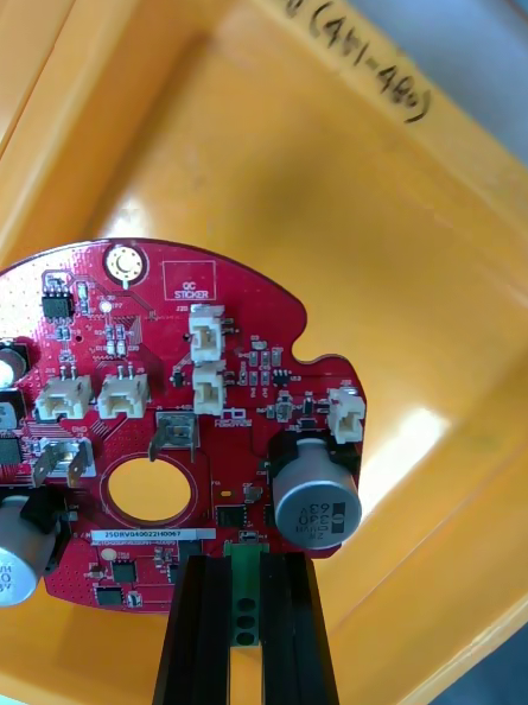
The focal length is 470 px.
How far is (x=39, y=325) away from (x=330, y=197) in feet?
0.533

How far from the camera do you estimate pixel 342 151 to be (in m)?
0.212

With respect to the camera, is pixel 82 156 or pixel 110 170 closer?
pixel 82 156

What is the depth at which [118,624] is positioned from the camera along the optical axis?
29.2 centimetres

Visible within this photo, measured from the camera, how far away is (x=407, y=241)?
228 millimetres

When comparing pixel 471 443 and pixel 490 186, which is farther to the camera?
pixel 471 443

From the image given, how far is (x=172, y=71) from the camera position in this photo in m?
0.195

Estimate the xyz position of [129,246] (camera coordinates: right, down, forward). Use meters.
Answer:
(-0.025, -0.020, 0.088)

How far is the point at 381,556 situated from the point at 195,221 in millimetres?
237

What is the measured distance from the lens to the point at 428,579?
0.284 metres

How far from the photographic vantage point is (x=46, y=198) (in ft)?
0.525

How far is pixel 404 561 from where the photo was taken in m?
0.304

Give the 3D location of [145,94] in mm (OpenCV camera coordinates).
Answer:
(-48, -105, 187)

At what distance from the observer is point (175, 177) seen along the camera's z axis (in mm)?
212

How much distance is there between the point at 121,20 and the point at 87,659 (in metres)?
0.312

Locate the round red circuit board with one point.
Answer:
[180,420]

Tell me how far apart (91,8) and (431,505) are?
29.3 centimetres
